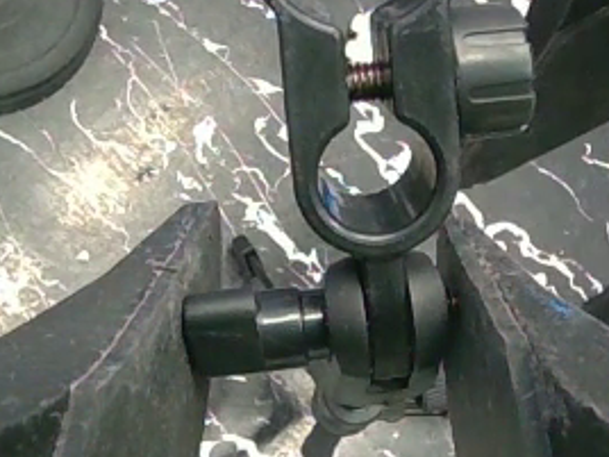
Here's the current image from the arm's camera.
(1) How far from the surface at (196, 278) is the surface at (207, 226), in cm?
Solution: Best guess: 1.7 cm.
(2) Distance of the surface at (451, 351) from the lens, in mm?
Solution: Depth: 89 mm.
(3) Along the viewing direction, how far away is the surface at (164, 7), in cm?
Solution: The surface at (164, 7) sits about 44.8 cm away.
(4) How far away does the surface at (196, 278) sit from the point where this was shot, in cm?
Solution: It's about 12.8 cm away.
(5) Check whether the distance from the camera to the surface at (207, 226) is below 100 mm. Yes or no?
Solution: No.
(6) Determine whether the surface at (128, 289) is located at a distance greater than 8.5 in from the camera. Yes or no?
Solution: No.
